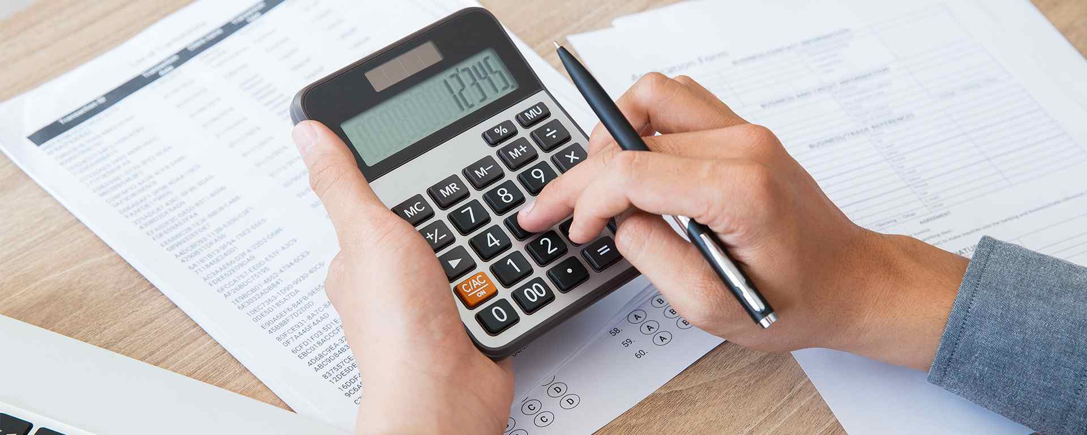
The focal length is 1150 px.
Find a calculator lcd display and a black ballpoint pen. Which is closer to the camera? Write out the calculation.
Calculator lcd display: pixel (429, 107), depth ≈ 48.6 cm
Black ballpoint pen: pixel (685, 222), depth ≈ 41.2 cm
Depths: 41.2 < 48.6
Closer to the camera: black ballpoint pen
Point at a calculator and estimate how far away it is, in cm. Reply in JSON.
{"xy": [470, 171], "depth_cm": 47.4}
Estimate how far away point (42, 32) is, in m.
0.556
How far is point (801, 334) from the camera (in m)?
0.434
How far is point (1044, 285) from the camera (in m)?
0.438
